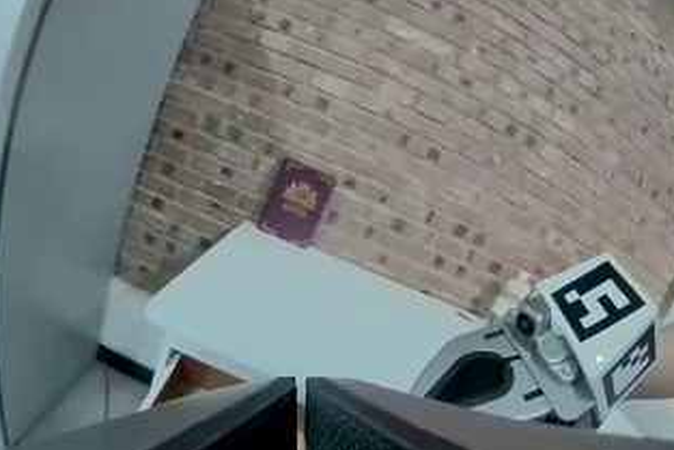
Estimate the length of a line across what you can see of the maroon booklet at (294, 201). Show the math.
Physical size ≈ 16.2 cm
Endpoints: (269, 191), (322, 214)
Size in pixels = sqrt((322 - 269)^2 + (214 - 191)^2) = 58 px
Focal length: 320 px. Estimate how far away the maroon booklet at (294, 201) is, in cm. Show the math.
Distance from the camera = focal length * physical size / size in pixels = 320 * 16.2 / 58 = 89.4 cm
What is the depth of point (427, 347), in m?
0.64
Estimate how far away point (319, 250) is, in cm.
97.6
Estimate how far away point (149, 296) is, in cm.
104.4
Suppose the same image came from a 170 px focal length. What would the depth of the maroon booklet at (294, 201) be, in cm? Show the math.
Distance from the camera = focal length * physical size / size in pixels = 170 * 16.2 / 58 = 47.5 cm
